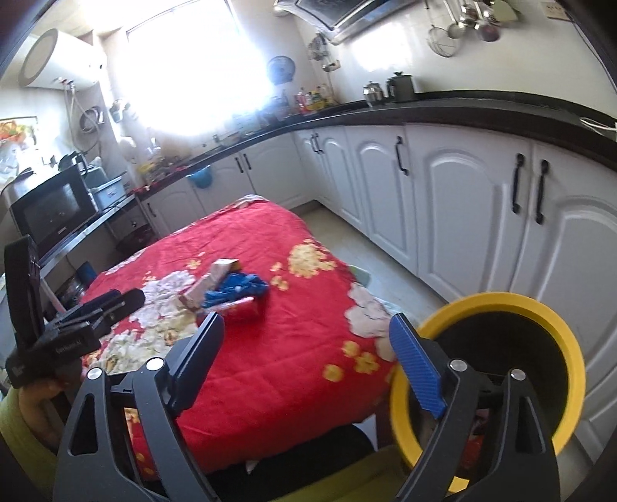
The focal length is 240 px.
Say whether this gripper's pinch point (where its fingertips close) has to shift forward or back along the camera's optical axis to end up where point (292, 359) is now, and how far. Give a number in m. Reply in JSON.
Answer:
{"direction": "forward", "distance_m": 0.105}

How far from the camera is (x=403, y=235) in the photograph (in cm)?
86.6

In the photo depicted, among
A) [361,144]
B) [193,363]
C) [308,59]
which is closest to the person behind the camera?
[193,363]

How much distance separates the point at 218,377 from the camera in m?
0.23

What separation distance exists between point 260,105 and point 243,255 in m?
2.02

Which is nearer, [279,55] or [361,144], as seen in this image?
[361,144]

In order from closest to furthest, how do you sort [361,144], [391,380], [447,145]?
[391,380] < [447,145] < [361,144]

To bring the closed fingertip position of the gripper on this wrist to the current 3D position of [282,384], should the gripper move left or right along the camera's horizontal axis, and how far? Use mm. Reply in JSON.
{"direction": "left", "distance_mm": 26}

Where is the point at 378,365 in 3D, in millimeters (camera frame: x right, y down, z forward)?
(74, 116, 218)

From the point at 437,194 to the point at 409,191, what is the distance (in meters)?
0.13

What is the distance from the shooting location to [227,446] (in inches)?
6.73

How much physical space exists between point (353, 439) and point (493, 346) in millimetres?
255

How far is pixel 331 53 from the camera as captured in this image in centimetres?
143.0

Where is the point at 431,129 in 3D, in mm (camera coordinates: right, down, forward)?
(317, -315, 481)

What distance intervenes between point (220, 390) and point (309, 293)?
0.539 feet

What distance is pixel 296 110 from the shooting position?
1868 millimetres

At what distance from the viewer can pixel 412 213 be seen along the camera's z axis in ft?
2.44

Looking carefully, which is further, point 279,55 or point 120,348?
point 279,55

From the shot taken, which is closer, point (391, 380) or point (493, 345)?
point (391, 380)

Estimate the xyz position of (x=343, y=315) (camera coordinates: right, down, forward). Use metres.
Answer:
(0.041, 0.070, 0.259)

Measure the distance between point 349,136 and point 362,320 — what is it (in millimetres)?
880

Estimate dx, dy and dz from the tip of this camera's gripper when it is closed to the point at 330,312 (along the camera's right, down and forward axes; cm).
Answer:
(2.6, 3.2, 13.9)

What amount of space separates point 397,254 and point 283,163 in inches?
44.60

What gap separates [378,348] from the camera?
0.23 m

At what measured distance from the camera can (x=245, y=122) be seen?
190.9cm

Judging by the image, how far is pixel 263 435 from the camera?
7.14 inches

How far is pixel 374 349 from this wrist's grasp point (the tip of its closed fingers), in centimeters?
13.3
